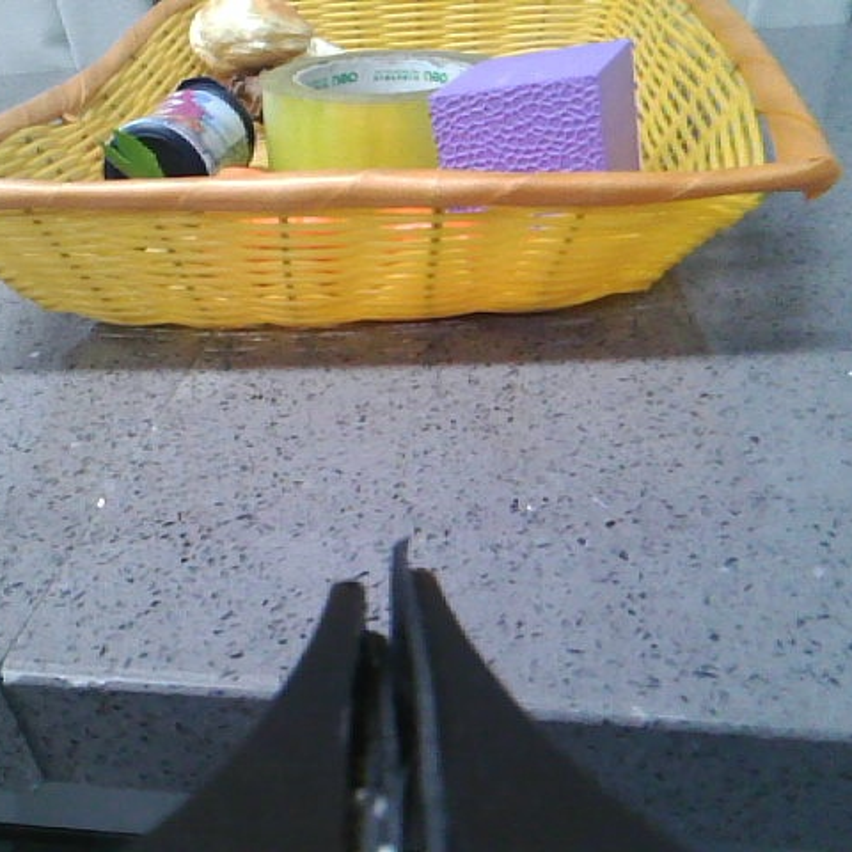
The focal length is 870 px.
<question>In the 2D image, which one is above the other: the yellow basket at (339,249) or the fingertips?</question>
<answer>The yellow basket at (339,249).</answer>
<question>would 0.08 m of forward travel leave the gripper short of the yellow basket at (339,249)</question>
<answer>Yes.</answer>
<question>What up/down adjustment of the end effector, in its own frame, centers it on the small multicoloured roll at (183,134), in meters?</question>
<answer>up by 0.049</answer>
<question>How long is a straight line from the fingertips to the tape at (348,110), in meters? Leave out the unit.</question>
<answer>0.276</answer>
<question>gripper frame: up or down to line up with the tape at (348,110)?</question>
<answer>up</answer>
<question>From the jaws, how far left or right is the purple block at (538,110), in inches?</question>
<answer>right by 2.0</answer>
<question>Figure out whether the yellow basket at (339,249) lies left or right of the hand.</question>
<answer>left</answer>
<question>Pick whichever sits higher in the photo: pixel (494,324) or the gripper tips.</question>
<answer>Pixel (494,324).</answer>
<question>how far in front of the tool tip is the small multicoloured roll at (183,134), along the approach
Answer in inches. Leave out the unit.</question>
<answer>11.0</answer>
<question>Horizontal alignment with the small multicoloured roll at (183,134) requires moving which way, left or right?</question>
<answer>left</answer>
